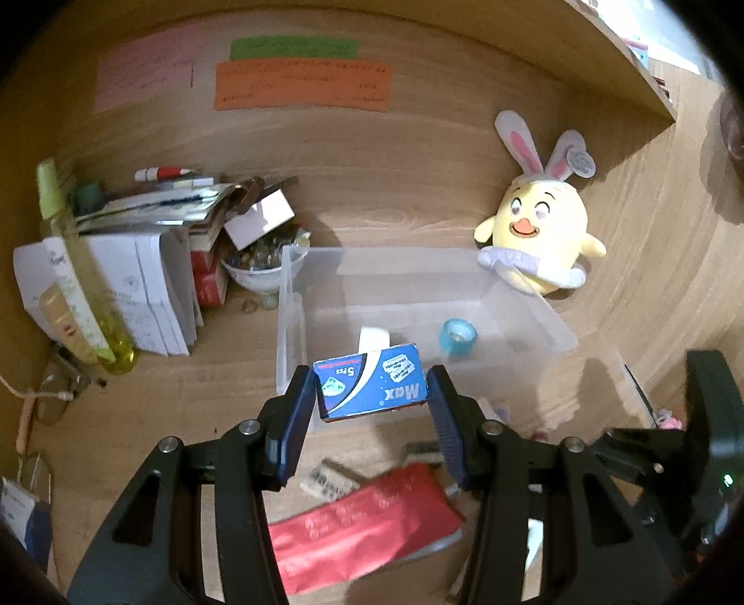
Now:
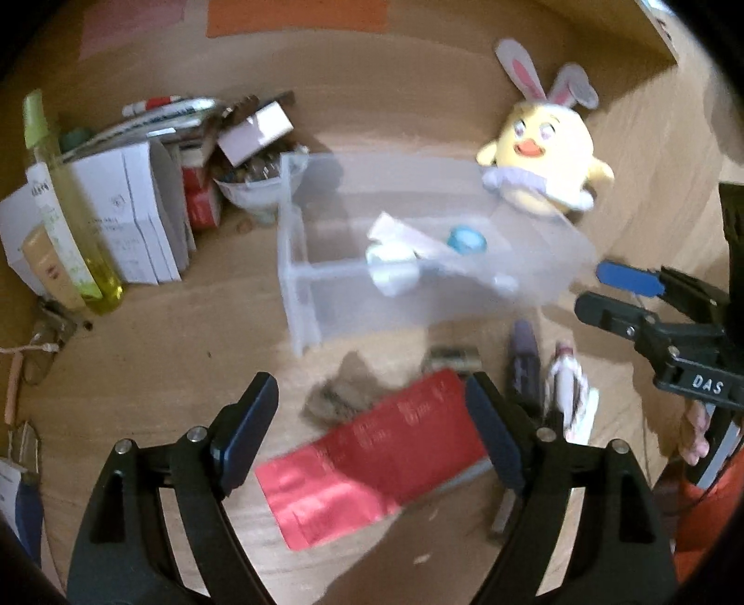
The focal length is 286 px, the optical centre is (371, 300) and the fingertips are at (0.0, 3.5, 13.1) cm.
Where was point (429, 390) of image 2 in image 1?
[401, 481]
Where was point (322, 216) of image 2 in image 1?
[321, 303]
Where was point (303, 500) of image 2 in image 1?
[292, 558]
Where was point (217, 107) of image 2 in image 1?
[224, 192]
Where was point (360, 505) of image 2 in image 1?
[338, 566]
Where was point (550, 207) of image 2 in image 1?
[539, 291]
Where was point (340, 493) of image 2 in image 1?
[322, 555]
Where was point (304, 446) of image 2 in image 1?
[295, 517]
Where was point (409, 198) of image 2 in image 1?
[405, 287]
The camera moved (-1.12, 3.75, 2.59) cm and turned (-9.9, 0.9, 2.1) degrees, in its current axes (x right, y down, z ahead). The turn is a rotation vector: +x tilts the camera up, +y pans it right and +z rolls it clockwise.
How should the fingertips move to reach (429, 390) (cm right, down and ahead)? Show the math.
Same point in image 1: (401, 481)
Lens distortion: too large to triangulate
Depth by eye ≈ 14.4 cm
Right of the camera ≈ 3.1 cm
Down from the camera ≈ 4.8 cm
From the fingertips = (right, down, depth) - fingertips = (3.1, 4.8, 14.4) - (0.0, 3.5, 13.1) = (3.1, 1.3, 1.3) cm
Would closing now pinch that exact spot? maybe
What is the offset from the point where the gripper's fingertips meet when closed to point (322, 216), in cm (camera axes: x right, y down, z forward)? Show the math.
Same point in image 1: (321, 303)
Lens distortion: too large to triangulate
Depth by eye ≈ 29.0 cm
Right of the camera ≈ -5.1 cm
Down from the camera ≈ -8.9 cm
From the fingertips = (right, down, depth) - fingertips = (-5.1, -8.9, 29.0) - (0.0, 3.5, 13.1) = (-5.1, -12.4, 15.9) cm
Would closing now pinch that exact spot? no
